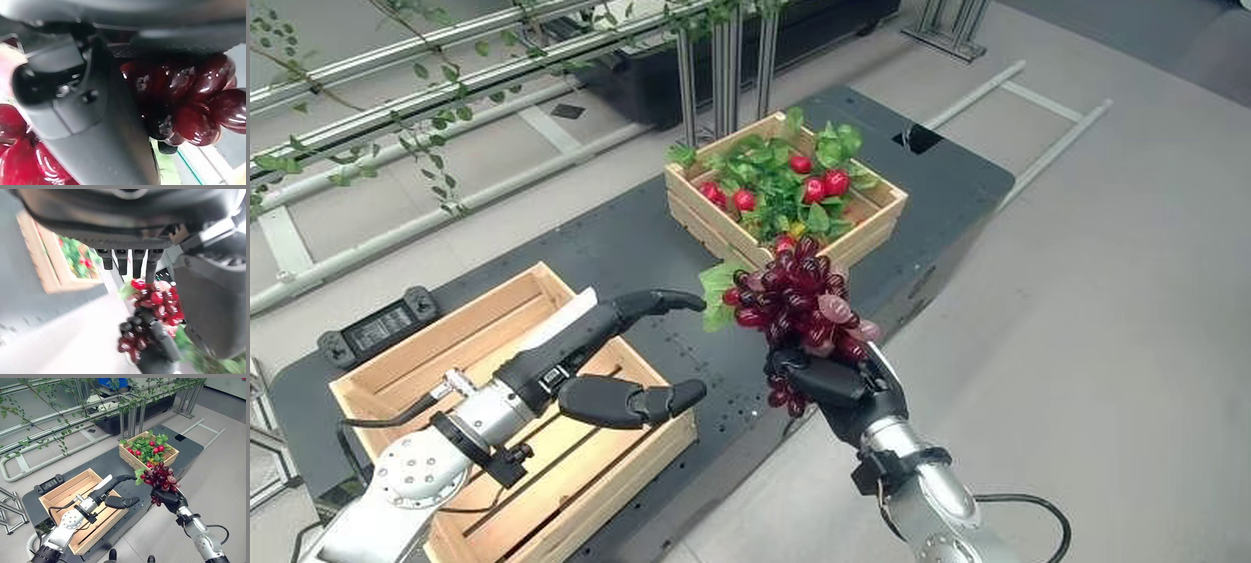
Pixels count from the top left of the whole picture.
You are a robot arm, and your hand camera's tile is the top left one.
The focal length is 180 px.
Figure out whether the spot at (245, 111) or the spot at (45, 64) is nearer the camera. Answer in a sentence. That would be the spot at (45, 64).
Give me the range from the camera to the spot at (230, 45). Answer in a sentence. I'd say 72 mm.
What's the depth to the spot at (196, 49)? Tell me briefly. 80 mm.
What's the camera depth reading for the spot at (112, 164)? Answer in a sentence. That's 68 mm.
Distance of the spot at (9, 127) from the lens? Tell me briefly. Looks like 111 mm.
